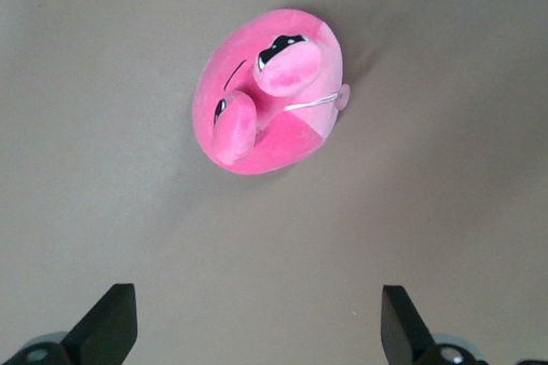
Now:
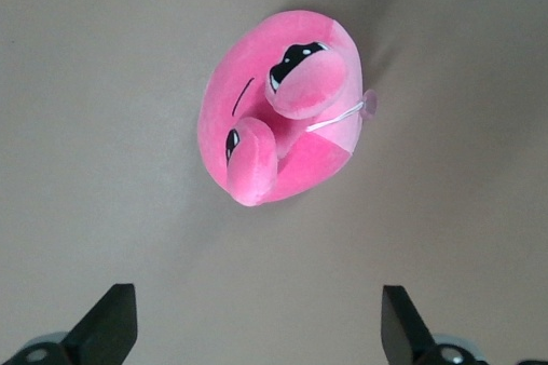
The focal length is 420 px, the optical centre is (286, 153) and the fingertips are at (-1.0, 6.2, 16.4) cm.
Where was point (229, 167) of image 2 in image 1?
[214, 131]
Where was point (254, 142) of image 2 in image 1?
[237, 109]
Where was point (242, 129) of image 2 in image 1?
[229, 98]
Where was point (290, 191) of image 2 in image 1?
[266, 163]
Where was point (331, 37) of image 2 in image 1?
[318, 35]
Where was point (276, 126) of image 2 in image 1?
[259, 103]
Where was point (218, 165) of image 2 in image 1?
[206, 133]
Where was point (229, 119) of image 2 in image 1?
[220, 92]
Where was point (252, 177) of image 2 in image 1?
[233, 137]
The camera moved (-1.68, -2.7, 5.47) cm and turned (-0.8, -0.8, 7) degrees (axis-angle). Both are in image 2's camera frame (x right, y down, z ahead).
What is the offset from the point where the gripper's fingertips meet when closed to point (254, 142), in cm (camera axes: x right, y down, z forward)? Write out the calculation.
In image 1: (237, 109)
Lens distortion: small
Without the rotation = (237, 109) rotated by (0.8, 0.8, -7) degrees = (238, 109)
Parallax in y = 109 − 142 = -33 px
Pixels from centre = 109 − 153 = -44 px
Depth = (focal length × move down − pixels from centre × move ahead) / parallax = (420 × (-2.7) − (-44) × 5.47) / (-33) = (-1134 − (-240.68)) / (-33) = -893.32 / (-33) = 27.1 cm
Right of the camera = (x − centre x) × depth / focal length = (254 − 286) × 27.1 / 420 = -2.1 cm
Down from the camera = (y − centre y) × depth / focal length = (142 − 153) × 27.1 / 420 = -0.7 cm
Offset = (right, down, depth) − fingertips = (-2.1, -0.7, 27.1) − (-1.0, 6.2, 16.4) = (-1.1, -6.9, 10.7) cm
Between the fingers? no
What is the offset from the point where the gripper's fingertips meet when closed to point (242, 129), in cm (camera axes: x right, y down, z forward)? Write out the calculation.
In image 1: (229, 98)
Lens distortion: small
Without the rotation = (229, 98) rotated by (0.8, 0.8, -7) degrees = (228, 99)
Parallax in y = 99 − 129 = -30 px
Pixels from centre = 99 − 153 = -54 px
Depth = (focal length × move down − pixels from centre × move ahead) / parallax = (420 × (-2.7) − (-54) × 5.47) / (-30) = (-1134 − (-295.38)) / (-30) = -838.62 / (-30) = 28.0 cm
Right of the camera = (x − centre x) × depth / focal length = (242 − 286) × 28.0 / 420 = -2.9 cm
Down from the camera = (y − centre y) × depth / focal length = (129 − 153) × 28.0 / 420 = -1.6 cm
Offset = (right, down, depth) − fingertips = (-2.9, -1.6, 28.0) − (-1.0, 6.2, 16.4) = (-1.9, -7.8, 11.6) cm
Between the fingers? no
